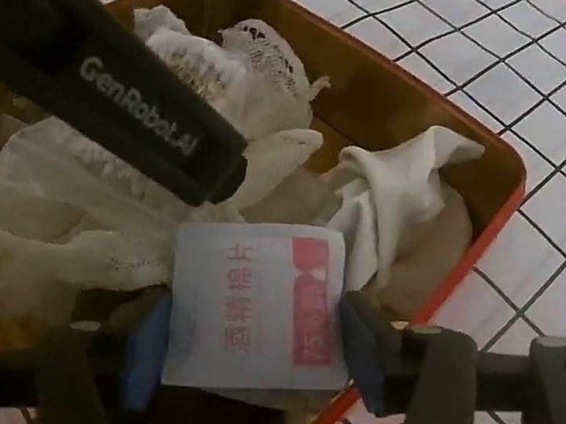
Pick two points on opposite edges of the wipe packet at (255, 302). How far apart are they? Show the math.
Physical span ~ 3.9 cm
Edge pixels: (254, 390), (257, 224)
Apparent span = sqrt((257 - 254)**2 + (390 - 224)**2) = 166 px
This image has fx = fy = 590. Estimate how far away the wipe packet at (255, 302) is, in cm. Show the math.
Depth = focal length * physical span / apparent span = 590 * 3.9 / 166 = 13.9 cm
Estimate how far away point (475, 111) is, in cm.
32.3
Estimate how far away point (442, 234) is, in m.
0.21
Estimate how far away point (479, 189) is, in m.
0.23
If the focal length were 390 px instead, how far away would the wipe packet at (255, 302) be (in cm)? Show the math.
Depth = focal length * physical span / apparent span = 390 * 3.9 / 166 = 9.2 cm
